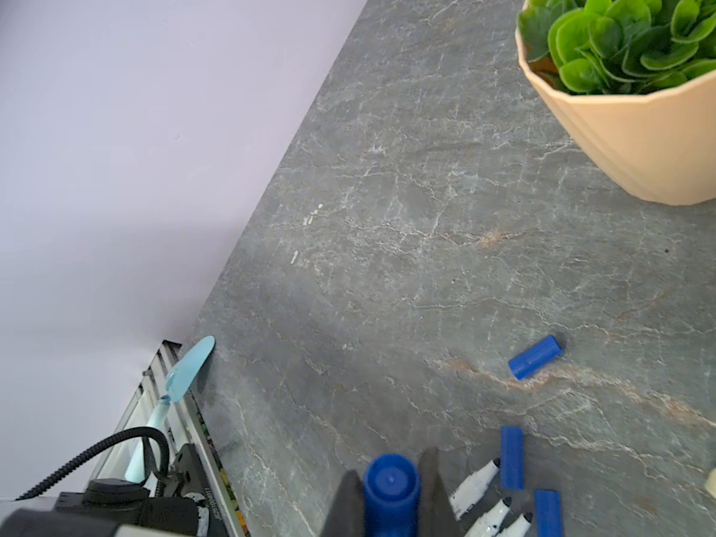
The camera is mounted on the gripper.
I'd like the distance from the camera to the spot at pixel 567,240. Somewhere near 28.0 cm.
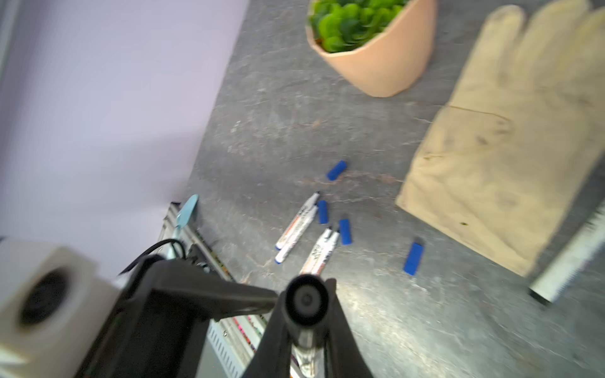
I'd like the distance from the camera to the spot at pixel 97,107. Somewhere near 50.5 cm.
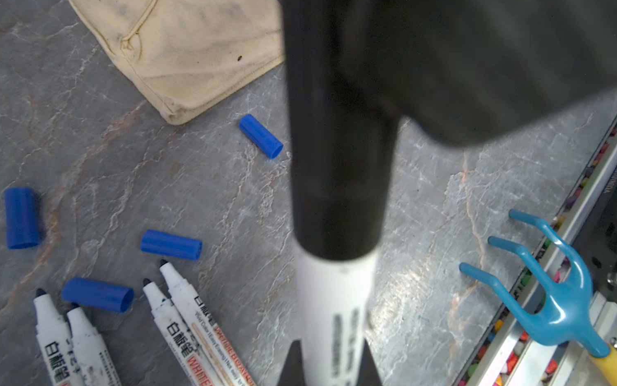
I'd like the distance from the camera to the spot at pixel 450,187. Somewhere near 22.9 cm.
